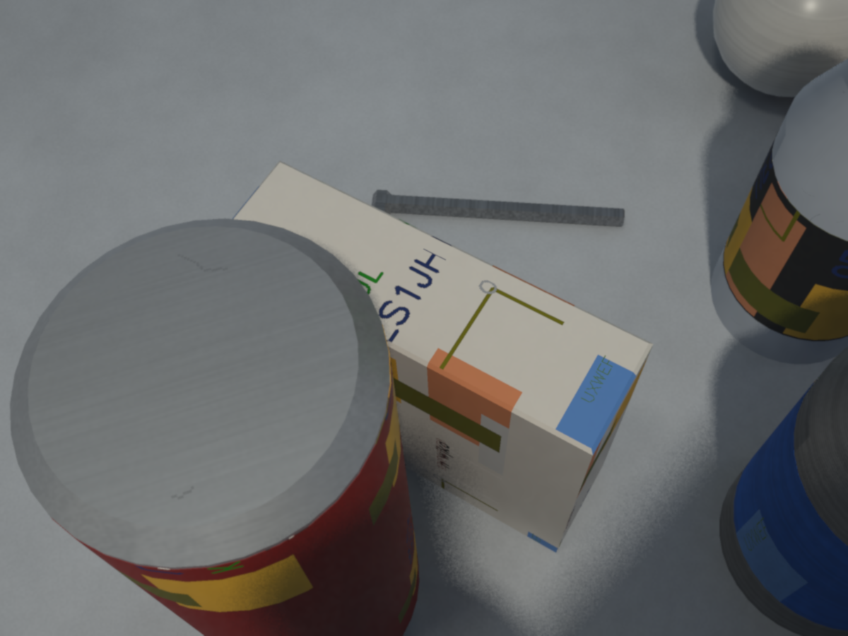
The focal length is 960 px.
Prompt: What's the camera depth reading for the surface at <330, 279>? Report lengths in cm.
Response: about 13.6 centimetres

Prompt: From where this photo was taken, how far away is the surface at <112, 366>? Report lengths in cm.
Response: about 13.1 centimetres

Prompt: how about the box at <475, 360>, is it farther than 9 centimetres from the camera
Response: yep

Prompt: Need the camera-distance difference: the hex key at <497, 210> minus the can at <225, 432>. Report lengths in cm.
Response: about 16.9 centimetres

Prompt: Quick one: depth of the surface at <373, 326>? Report lengths in cm.
Response: about 13.6 centimetres

Prompt: Under 50 centimetres from the camera, the surface at <793, 72>?
Response: yep

Prompt: I'm wondering how far the hex key at <497, 210> is from the can at <225, 432>. Report lengths in cm.
Response: about 18.3 centimetres

Prompt: How do the surface at <586, 181> and the surface at <213, 496> compare, which is closer to the camera?
Response: the surface at <213, 496>

